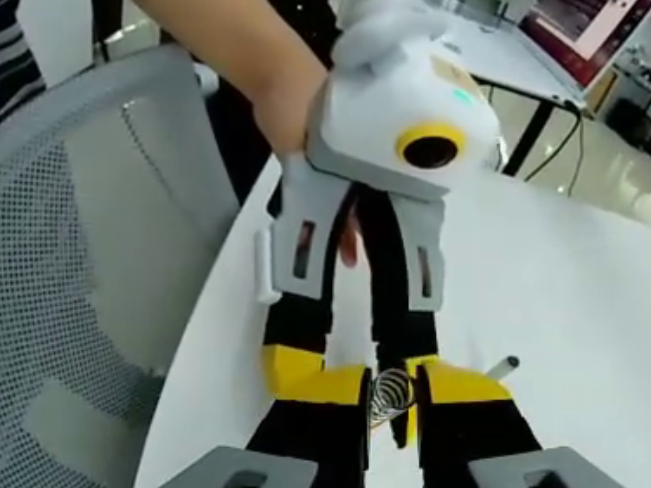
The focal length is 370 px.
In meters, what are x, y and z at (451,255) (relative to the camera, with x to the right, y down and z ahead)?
(0.132, 0.013, 0.372)

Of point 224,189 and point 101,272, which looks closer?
point 101,272

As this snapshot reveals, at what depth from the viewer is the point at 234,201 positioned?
14.15 inches

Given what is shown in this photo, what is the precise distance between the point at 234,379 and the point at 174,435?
0.063m

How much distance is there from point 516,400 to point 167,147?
35.8cm

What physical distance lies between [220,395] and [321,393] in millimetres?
173

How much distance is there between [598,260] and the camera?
1.363 feet

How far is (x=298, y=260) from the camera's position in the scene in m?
0.153

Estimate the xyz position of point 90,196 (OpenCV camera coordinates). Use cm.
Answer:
(-16.4, -2.7, 21.4)

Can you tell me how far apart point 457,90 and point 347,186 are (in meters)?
0.066

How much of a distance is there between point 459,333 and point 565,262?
0.216 m

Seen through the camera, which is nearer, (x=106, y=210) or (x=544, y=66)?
(x=106, y=210)

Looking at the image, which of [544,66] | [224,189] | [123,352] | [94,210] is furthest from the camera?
[544,66]

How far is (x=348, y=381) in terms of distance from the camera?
0.333ft

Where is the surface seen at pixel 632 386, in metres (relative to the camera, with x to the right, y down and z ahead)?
(0.326, 0.174, 0.275)

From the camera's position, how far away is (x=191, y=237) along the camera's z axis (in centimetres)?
31.0

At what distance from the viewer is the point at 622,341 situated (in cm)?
31.9

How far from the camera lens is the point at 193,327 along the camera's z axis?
26.6cm

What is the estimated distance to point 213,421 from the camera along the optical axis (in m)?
0.221

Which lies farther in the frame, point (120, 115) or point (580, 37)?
point (580, 37)

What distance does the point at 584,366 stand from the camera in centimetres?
29.3

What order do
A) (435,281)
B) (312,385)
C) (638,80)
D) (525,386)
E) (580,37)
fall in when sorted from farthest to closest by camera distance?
(638,80) > (580,37) > (525,386) > (435,281) > (312,385)

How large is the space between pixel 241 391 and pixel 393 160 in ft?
0.628
